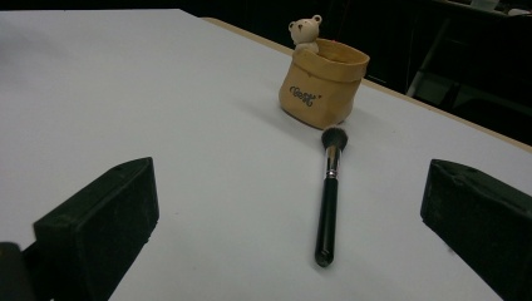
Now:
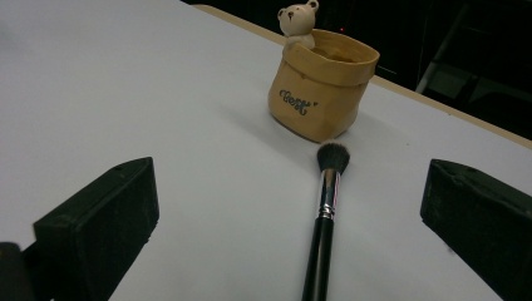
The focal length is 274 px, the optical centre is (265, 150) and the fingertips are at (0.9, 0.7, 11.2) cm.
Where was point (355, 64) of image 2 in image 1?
[351, 65]
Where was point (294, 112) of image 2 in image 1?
[302, 104]
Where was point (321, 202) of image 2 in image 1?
[327, 170]
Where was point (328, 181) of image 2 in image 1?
[331, 155]
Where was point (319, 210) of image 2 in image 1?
[325, 177]
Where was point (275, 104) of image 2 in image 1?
[286, 99]
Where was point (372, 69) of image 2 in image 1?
[363, 69]
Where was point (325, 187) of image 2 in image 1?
[329, 159]
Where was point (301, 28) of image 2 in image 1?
[308, 37]
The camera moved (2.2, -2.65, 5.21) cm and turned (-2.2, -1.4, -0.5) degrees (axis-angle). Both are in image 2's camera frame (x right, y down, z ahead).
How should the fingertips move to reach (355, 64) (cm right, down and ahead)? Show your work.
Same point in image 1: (351, 65)
Lens distortion: small, but the point shifts too little to triangulate reliably
Depth by eye ≈ 19.8 cm
Right of the camera = (x − centre x) × depth ÷ focal length = (355 − 265) × 19.8 ÷ 274 = 6.5 cm
Down from the camera = (y − centre y) × depth ÷ focal length = (64 − 150) × 19.8 ÷ 274 = -6.2 cm
Offset = (right, down, depth) − fingertips = (6.5, -6.2, 19.8) − (0.9, 0.7, 11.2) = (5.6, -6.9, 8.6) cm
Between the fingers? no
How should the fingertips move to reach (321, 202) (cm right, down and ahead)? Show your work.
Same point in image 1: (327, 170)
Lens distortion: small
Without the rotation = (327, 170) rotated by (2.2, 1.4, 0.5) degrees = (334, 160)
Shift in y = 160 − 202 = -42 px
Pixels from centre = 160 − 150 = 10 px
Depth = (focal length × move down − pixels from centre × move ahead) ÷ shift = (274 × (-2.65) − 10 × 5.21) ÷ (-42) = (-726.1 − 52.1) ÷ (-42) = -778.2 ÷ (-42) = 18.5 cm
Right of the camera = (x − centre x) × depth ÷ focal length = (321 − 265) × 18.5 ÷ 274 = 3.8 cm
Down from the camera = (y − centre y) × depth ÷ focal length = (202 − 150) × 18.5 ÷ 274 = 3.5 cm
Offset = (right, down, depth) − fingertips = (3.8, 3.5, 18.5) − (0.9, 0.7, 11.2) = (2.9, 2.8, 7.3) cm
Between the fingers? no
